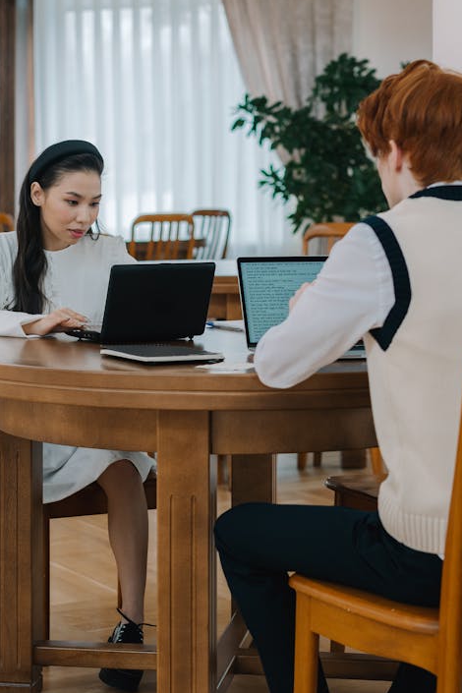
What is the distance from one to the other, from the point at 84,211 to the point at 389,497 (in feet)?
4.01

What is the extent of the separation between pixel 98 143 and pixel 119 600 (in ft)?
23.5

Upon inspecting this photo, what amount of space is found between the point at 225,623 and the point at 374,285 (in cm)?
148

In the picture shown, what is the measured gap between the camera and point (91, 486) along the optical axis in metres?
2.79

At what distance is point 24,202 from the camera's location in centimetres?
290

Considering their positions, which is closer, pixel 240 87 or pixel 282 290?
pixel 282 290

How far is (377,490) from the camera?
261 centimetres

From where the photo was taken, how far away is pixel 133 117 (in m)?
9.72

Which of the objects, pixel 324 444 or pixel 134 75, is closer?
pixel 324 444

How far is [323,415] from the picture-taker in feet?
7.00

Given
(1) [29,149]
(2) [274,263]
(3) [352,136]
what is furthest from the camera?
(1) [29,149]

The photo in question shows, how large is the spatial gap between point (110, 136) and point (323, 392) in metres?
7.96

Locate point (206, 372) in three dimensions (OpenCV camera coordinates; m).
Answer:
(-0.04, 0.04, 2.10)

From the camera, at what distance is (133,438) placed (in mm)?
2164

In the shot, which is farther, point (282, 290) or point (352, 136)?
point (352, 136)

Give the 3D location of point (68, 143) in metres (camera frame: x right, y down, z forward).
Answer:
(-0.36, -0.45, 2.93)

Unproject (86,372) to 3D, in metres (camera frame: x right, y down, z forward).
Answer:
(-0.23, 0.04, 2.09)

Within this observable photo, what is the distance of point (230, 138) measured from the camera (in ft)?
31.2

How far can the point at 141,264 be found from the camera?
7.94ft

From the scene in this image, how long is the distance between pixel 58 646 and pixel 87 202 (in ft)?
3.12

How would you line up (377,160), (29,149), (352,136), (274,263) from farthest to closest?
(29,149), (352,136), (274,263), (377,160)

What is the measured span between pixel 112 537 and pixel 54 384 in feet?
2.51

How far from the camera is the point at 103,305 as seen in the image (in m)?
2.95
